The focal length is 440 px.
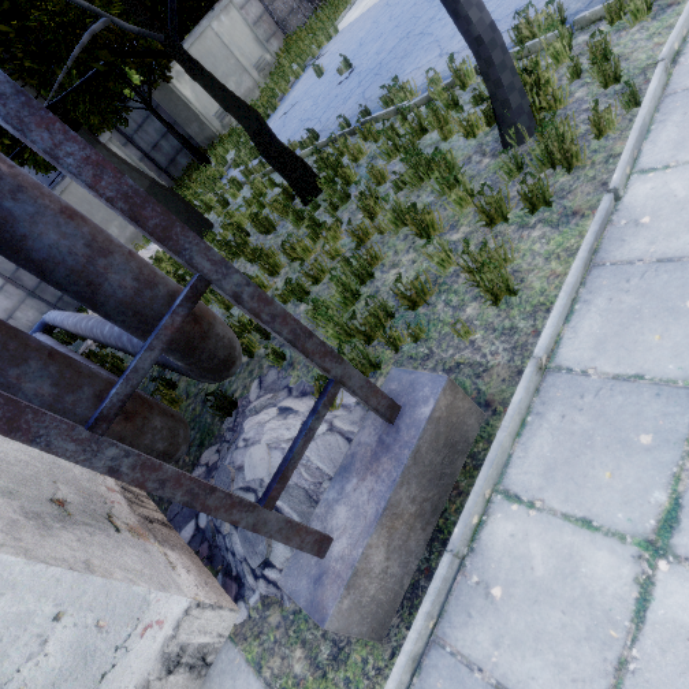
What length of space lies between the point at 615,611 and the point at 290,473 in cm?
188

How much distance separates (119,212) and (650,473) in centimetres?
300

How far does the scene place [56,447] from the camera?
6.18 feet

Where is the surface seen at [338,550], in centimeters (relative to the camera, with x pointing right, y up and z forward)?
(-3, -133, 272)

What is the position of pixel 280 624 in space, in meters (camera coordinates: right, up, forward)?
(-0.51, -2.28, 3.43)

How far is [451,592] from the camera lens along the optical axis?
267cm

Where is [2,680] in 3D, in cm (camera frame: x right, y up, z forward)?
(-219, -217, 283)

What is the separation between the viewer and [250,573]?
384 centimetres

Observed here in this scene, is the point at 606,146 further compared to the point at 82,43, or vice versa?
the point at 82,43

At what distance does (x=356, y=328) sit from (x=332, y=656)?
2.93 meters

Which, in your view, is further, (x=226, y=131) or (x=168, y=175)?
(x=168, y=175)

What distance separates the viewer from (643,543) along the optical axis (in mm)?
2148

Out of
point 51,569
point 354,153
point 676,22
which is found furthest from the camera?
point 354,153

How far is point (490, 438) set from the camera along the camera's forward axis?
315cm

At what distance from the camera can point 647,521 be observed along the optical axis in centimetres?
219

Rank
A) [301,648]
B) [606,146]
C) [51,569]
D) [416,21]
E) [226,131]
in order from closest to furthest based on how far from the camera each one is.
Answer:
[51,569] → [301,648] → [606,146] → [416,21] → [226,131]

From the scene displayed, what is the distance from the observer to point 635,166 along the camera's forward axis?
3.77 m

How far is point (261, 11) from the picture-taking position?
87.9 ft

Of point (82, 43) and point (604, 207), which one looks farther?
point (82, 43)

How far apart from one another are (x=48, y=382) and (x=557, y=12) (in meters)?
7.94

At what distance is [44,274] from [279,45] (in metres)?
29.6

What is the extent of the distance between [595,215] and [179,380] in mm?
6949

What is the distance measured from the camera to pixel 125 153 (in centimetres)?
1962
